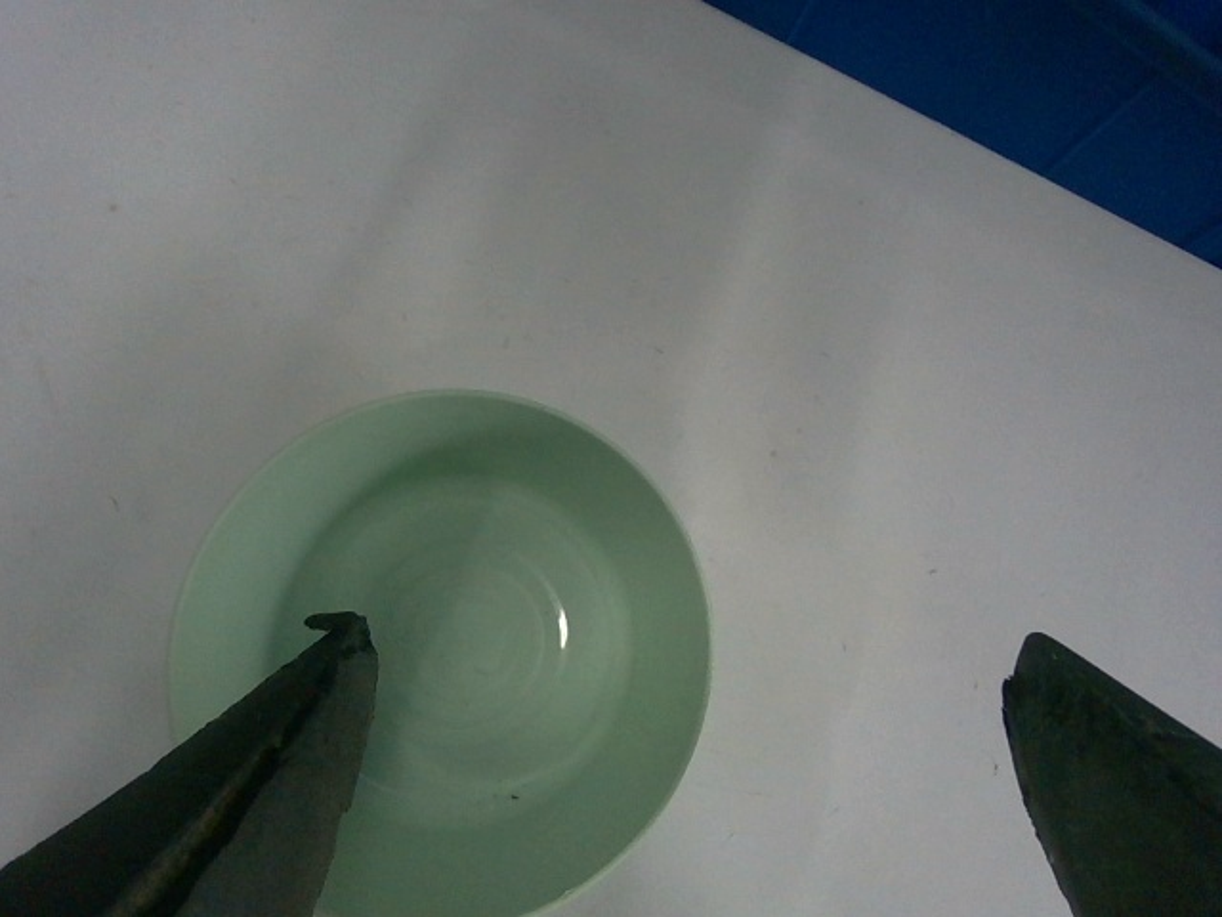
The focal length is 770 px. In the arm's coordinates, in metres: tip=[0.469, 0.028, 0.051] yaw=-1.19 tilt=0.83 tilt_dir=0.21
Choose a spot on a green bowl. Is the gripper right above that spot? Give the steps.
Green bowl: at (478, 633)
Where the gripper would land: (584, 673)
Error right in the image ≈ -0.030 m
Error up in the image ≈ 0.010 m
Image right, in the arm's axes = (cos(yaw), sin(yaw)) = (cos(-1.19), sin(-1.19)) = (0.372, -0.928)
Image up, in the arm's axes = (-sin(yaw), cos(yaw)) = (0.928, 0.372)
Move = error right * image right + error up * image up = -0.030 * (0.372, -0.928) + 0.010 * (0.928, 0.372) = (-0.002, 0.032) m
New position = tip + move = (0.469, 0.028) + (-0.002, 0.032) = (0.467, 0.060) m
Length of the move = sqrt((-0.002)^2 + 0.032^2) = 0.032 m
Lined up (within 0.02 m)? 0.032 >= 0.02, so no
